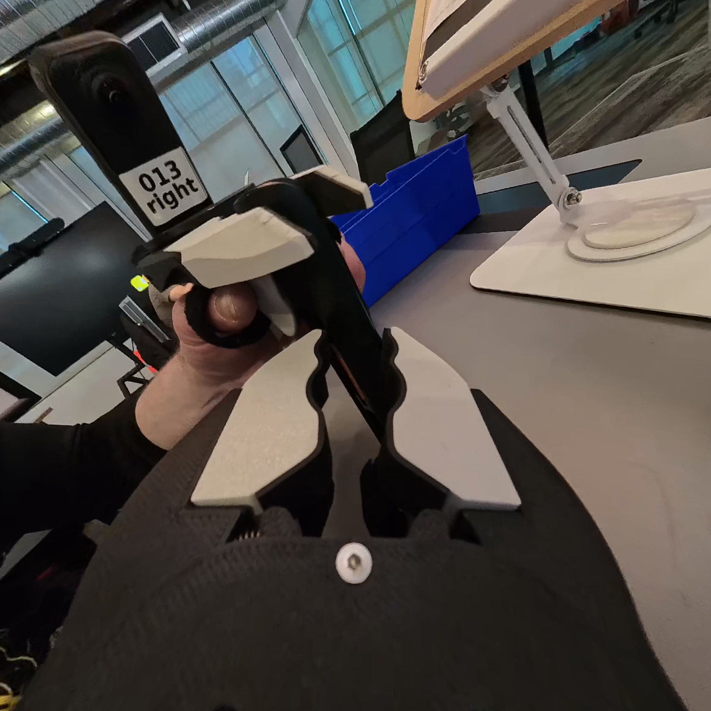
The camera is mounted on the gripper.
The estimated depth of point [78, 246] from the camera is 2947 mm.
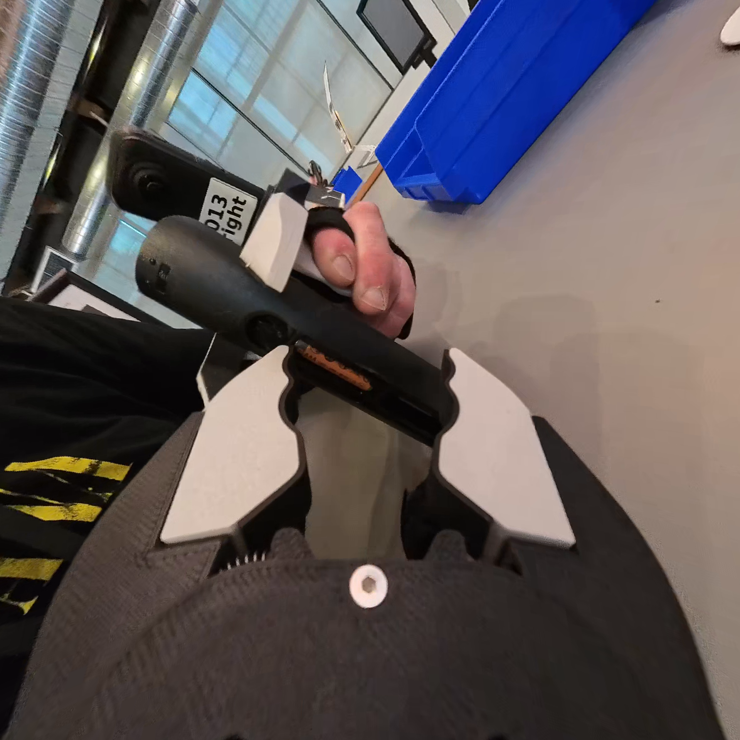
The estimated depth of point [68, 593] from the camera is 51 mm.
